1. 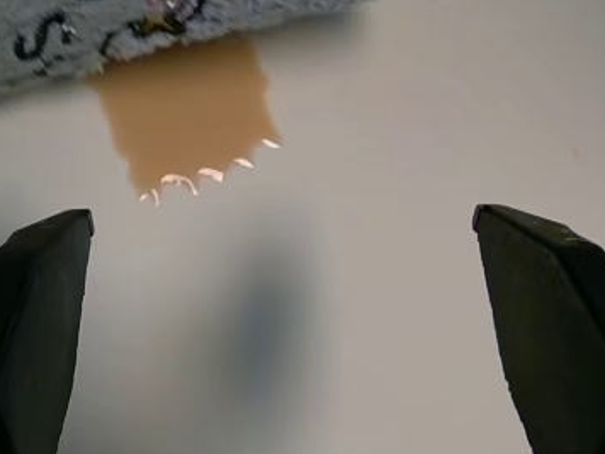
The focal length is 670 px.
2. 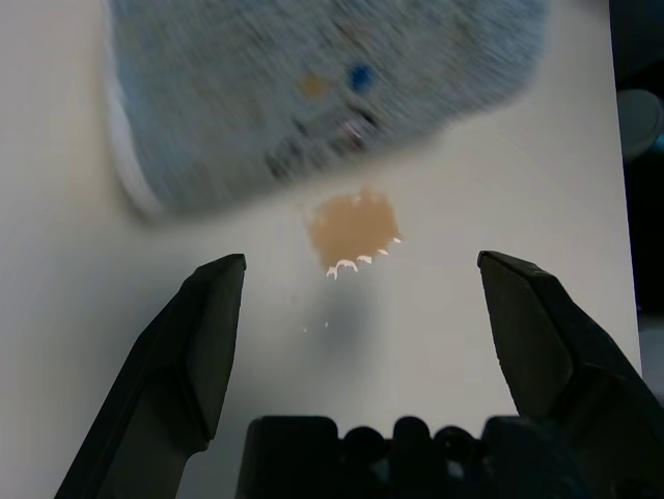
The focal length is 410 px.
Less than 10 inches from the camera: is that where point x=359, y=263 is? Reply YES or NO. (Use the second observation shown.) YES
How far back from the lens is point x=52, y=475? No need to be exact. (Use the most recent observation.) 5 inches
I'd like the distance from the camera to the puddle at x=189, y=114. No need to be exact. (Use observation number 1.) 7 inches
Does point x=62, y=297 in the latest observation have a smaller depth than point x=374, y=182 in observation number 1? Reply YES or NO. YES
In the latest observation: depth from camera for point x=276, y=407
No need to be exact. 6 inches
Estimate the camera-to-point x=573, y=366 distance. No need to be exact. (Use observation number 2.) 3 inches
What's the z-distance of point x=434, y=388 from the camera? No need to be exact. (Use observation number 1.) 7 inches
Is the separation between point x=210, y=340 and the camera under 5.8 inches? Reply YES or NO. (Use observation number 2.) YES
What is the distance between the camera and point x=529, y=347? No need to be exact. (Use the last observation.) 4 inches
